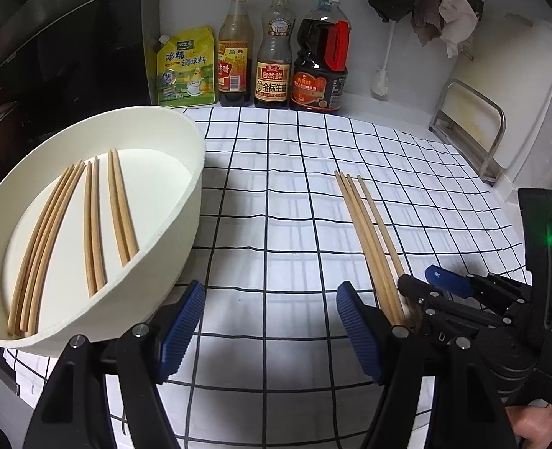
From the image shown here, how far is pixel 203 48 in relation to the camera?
359 millimetres

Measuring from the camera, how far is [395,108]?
46.5 centimetres

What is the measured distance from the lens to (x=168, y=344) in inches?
2.68

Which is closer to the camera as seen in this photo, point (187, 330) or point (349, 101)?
point (187, 330)

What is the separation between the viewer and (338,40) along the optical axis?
288mm

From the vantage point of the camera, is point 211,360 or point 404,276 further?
point 404,276

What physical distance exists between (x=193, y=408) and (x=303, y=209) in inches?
8.07

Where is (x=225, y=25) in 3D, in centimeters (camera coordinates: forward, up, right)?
(29.7, 35.1, -8.6)

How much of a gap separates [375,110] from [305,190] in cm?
36.7

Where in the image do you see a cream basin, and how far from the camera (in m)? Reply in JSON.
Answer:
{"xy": [179, 212], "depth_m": 0.119}

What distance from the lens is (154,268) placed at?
113mm

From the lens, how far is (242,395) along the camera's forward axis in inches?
4.72

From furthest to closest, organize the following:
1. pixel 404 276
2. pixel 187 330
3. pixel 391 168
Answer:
pixel 391 168
pixel 404 276
pixel 187 330

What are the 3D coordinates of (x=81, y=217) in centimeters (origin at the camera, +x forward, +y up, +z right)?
(17.7, 0.7, -19.7)

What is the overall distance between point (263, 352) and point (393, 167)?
313 mm

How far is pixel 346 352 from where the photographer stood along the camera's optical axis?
0.489 ft

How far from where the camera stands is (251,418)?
10.9 cm

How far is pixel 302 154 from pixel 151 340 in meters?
0.295
